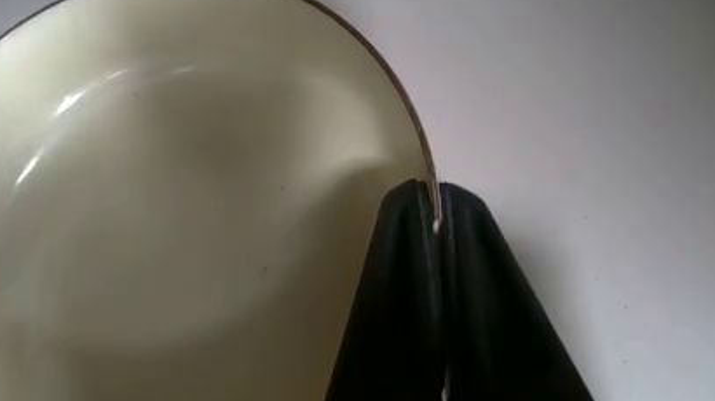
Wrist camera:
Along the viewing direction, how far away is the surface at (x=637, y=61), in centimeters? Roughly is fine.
14 cm
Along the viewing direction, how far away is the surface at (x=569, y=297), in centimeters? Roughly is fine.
13 cm
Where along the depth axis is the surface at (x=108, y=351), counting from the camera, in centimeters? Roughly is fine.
16 cm
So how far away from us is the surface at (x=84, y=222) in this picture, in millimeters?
165 mm
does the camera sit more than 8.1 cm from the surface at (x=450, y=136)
yes
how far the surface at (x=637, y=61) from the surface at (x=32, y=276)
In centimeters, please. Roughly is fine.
17 cm
